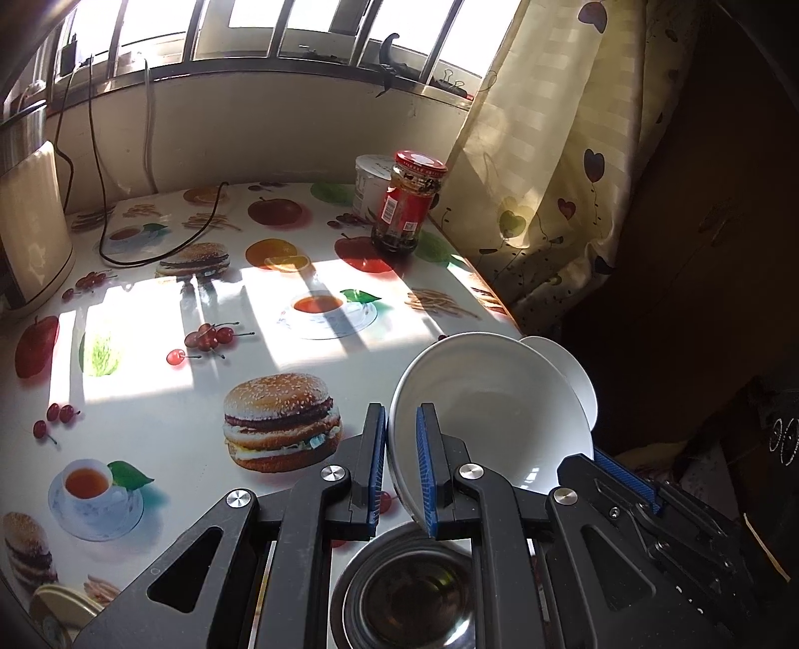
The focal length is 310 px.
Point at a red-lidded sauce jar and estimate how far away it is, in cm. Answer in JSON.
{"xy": [417, 174], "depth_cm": 31.8}
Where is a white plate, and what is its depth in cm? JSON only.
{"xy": [581, 379], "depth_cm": 27.5}
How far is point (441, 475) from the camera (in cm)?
7.6
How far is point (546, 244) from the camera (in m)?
0.538
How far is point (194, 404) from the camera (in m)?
0.200
